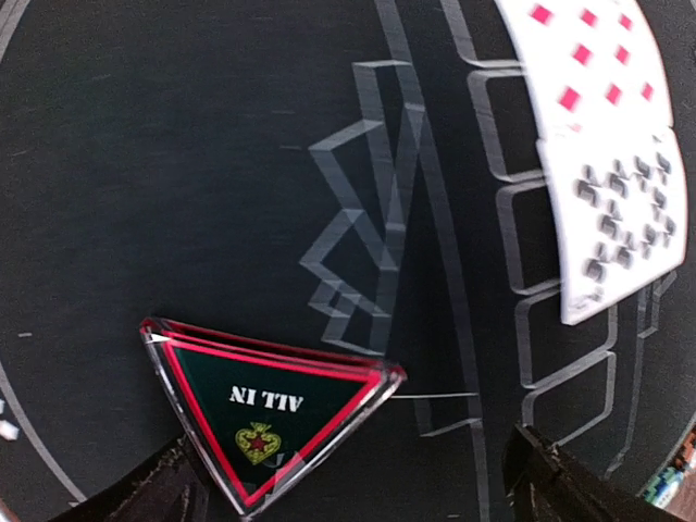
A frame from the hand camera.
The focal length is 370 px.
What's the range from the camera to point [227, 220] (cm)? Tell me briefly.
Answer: The distance from the camera to point [227, 220] is 8.7 cm.
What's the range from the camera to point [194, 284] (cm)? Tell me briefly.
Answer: The distance from the camera to point [194, 284] is 8.8 cm.
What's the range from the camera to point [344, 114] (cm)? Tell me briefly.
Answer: The distance from the camera to point [344, 114] is 8.9 cm.
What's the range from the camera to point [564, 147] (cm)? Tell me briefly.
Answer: The distance from the camera to point [564, 147] is 10.1 cm.
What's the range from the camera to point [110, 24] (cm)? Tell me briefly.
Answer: The distance from the camera to point [110, 24] is 7.3 cm.
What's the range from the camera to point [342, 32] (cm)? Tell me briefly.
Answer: The distance from the camera to point [342, 32] is 8.6 cm.
